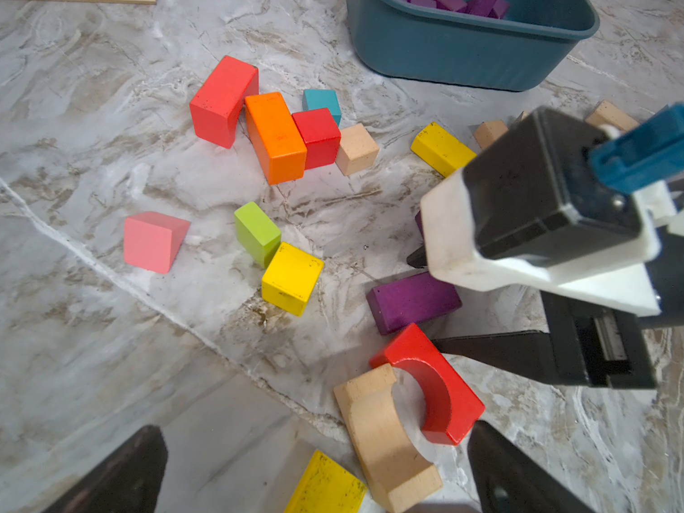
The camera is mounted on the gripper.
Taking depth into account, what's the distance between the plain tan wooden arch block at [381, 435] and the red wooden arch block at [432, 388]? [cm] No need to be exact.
Approximately 4 cm.
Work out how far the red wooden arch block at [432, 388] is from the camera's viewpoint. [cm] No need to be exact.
Approximately 18 cm.
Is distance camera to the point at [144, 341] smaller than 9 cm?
No.
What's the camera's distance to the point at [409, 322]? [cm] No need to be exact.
Approximately 20 cm.
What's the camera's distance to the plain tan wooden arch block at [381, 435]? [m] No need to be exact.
Approximately 0.17 m.
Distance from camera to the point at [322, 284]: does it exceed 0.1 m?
Yes.
